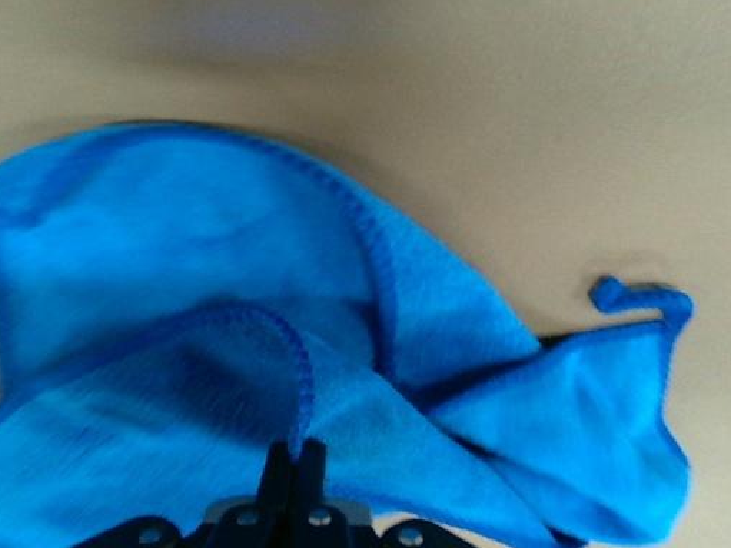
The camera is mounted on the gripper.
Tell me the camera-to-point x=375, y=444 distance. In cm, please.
approx. 16.3 centimetres
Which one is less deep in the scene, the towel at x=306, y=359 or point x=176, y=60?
point x=176, y=60
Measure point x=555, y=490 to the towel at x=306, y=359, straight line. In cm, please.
approx. 11.2 centimetres
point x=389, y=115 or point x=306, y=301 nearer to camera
point x=389, y=115
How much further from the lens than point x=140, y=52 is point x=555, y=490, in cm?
approx. 7.8 centimetres
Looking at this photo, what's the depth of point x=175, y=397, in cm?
approx. 17.4 centimetres
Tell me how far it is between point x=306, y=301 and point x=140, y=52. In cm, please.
approx. 8.2 centimetres
